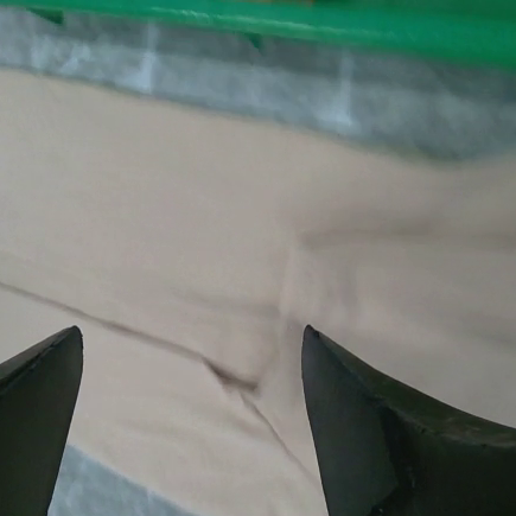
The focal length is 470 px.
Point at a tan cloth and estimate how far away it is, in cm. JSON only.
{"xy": [205, 234], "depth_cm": 25.8}
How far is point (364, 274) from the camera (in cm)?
22.4
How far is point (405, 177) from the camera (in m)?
0.21
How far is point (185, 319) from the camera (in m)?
0.27
